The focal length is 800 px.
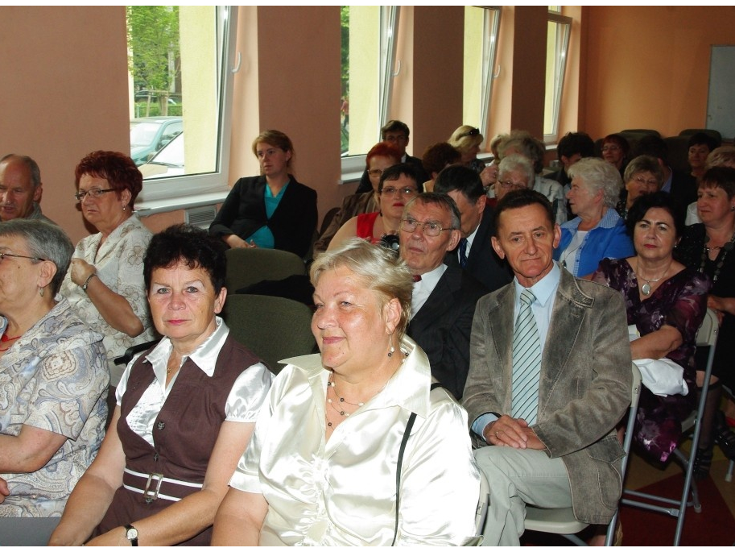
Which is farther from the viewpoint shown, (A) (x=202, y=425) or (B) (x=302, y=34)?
(B) (x=302, y=34)

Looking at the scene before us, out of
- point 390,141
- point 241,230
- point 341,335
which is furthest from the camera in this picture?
point 390,141

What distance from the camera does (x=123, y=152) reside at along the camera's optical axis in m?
4.59

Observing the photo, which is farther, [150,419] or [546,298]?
[546,298]

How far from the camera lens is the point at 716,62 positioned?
1156 centimetres

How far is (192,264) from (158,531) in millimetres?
694

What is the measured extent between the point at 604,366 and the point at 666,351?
0.70 m

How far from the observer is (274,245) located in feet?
17.2

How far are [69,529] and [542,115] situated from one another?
993 centimetres

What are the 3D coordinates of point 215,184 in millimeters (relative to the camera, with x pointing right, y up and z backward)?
(-1092, 659, -5776)

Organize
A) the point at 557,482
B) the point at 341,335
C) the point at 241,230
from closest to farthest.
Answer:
1. the point at 341,335
2. the point at 557,482
3. the point at 241,230

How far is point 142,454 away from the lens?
2107 mm

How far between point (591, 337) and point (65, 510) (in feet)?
5.19

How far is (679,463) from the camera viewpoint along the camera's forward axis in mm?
3662

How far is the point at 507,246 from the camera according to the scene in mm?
2730

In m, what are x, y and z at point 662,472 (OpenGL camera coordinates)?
(1.41, -0.93, -3.82)

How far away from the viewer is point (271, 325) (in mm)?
2742

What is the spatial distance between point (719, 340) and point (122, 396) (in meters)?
2.86

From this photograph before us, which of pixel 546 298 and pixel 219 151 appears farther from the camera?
pixel 219 151

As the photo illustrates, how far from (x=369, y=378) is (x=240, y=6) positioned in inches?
170

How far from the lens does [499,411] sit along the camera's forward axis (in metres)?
2.56

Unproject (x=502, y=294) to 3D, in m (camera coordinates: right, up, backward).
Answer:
(0.45, -0.06, -2.69)

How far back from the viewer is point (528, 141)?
642cm
